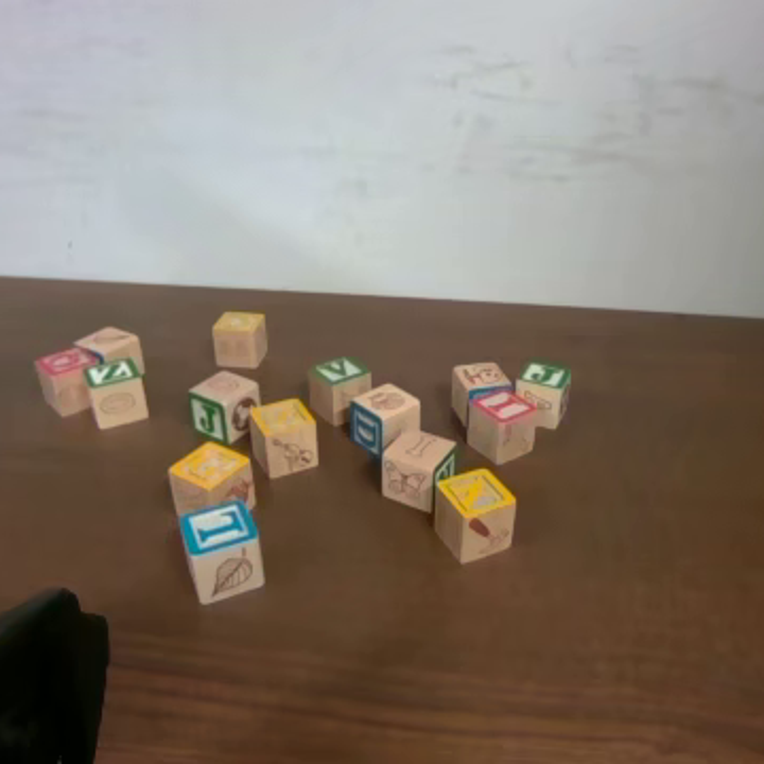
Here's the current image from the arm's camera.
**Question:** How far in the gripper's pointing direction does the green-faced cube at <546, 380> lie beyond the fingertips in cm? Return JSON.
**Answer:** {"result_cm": 32.8}

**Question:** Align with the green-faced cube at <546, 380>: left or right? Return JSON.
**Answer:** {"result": "right"}

